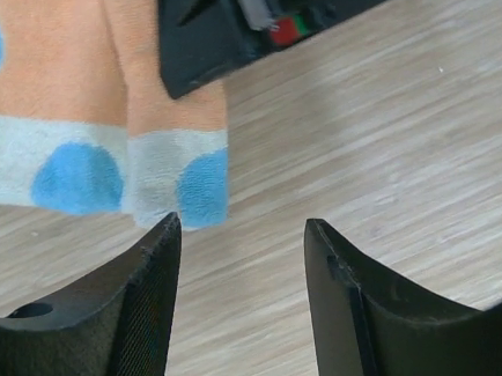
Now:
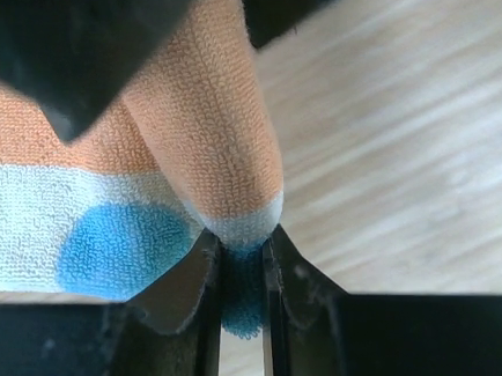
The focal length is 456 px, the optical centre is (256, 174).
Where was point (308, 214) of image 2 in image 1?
[294, 198]
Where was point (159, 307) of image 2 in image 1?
on the gripper
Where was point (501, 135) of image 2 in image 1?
[421, 150]
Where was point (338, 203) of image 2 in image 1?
[314, 191]
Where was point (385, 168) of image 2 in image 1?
[346, 168]
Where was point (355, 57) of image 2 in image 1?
[329, 95]
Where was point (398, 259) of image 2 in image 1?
[353, 232]
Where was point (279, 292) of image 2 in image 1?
on the gripper
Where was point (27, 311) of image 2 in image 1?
on the gripper
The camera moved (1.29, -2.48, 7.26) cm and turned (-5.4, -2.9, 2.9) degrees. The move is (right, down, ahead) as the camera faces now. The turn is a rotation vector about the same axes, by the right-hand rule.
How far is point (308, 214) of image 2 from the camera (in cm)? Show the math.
Same point in image 1: (294, 198)
Lens distortion: small
Corrected for the turn = (294, 198) rotated by (5.4, 2.9, -2.9) degrees = (317, 152)
Shift in y = 152 - 214 = -62 px
Pixels from centre = 152 - 174 = -22 px
Depth = (focal length * move down - pixels from centre * move ahead) / shift = (456 * (-2.48) - (-22) * 7.26) / (-62) = (-1130.88 - (-159.72)) / (-62) = -971.16 / (-62) = 15.7 cm
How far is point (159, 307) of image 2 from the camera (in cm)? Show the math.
Same point in image 1: it moves with the camera, so can't triangulate
Depth by eye: about 7.8 cm
